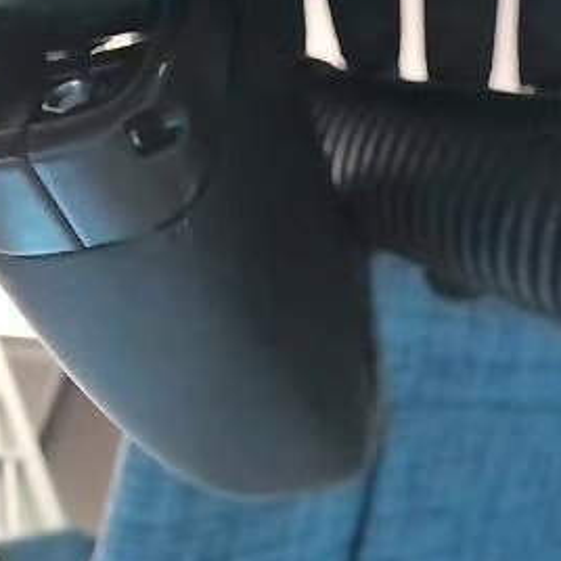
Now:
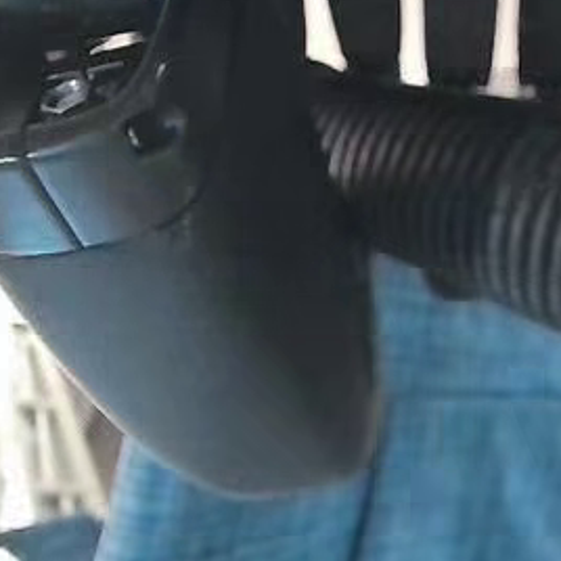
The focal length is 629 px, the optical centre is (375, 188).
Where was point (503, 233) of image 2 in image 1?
moved
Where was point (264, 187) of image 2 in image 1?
on the gripper
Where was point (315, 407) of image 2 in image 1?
on the gripper
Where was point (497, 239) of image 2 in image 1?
moved
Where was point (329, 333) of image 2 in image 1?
on the gripper
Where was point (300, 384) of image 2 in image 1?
on the gripper
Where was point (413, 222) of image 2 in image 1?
on the gripper
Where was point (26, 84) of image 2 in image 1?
on the gripper
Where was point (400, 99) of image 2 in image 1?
on the gripper
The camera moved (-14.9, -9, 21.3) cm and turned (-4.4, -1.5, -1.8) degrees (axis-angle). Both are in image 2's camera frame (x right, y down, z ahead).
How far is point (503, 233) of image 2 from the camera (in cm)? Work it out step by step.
Same point in image 1: it moved, so can't triangulate
Depth by eye ≈ 9.0 cm
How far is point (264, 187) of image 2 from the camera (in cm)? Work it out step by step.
Same point in image 1: it moves with the camera, so can't triangulate
Depth by eye ≈ 7.4 cm
